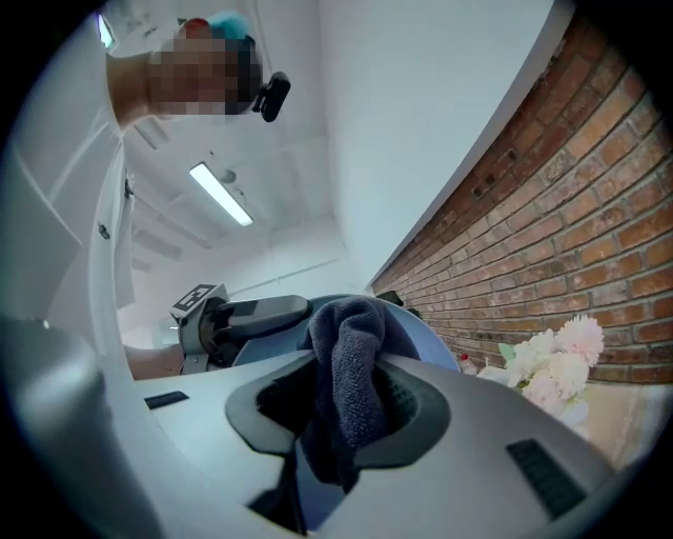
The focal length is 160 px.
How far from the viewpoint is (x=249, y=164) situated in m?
1.885

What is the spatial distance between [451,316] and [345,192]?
1.797 meters

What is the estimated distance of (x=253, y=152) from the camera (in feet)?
5.664

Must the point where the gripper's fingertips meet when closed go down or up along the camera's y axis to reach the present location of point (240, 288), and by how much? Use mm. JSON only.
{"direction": "down", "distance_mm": 363}

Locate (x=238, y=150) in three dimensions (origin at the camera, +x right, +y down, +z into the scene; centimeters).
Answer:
(-131.4, -159.5, 160.5)

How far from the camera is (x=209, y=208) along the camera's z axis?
8.183ft

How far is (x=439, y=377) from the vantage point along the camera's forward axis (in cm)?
6.0

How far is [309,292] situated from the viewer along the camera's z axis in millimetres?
3102

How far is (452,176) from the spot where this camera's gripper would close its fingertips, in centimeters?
65.0

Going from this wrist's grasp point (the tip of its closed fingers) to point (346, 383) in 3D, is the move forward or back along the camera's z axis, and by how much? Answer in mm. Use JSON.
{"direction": "back", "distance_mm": 32}

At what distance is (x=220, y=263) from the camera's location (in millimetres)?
3391

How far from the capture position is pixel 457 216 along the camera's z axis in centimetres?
61.2

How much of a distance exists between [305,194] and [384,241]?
222.3cm

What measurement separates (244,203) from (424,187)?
117.15 inches

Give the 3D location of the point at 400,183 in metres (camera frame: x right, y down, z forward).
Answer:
(0.337, -0.466, 0.761)

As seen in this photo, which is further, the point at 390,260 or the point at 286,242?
the point at 286,242

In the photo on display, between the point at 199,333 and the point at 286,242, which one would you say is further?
the point at 286,242

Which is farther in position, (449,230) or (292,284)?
(292,284)

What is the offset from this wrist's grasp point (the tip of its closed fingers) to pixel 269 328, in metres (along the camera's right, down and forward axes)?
(-0.059, 0.004, 0.037)

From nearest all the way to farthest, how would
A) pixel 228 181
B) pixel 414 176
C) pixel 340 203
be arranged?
pixel 414 176
pixel 228 181
pixel 340 203

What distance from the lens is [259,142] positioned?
1629 millimetres

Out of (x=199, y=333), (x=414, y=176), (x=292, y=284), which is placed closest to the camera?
(x=199, y=333)

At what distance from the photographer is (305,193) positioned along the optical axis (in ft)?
9.173

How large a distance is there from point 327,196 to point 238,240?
2418mm

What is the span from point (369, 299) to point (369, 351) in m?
0.033

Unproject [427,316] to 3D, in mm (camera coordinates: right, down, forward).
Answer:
(721, 368, 1148)

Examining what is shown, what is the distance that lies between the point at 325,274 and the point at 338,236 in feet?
2.881
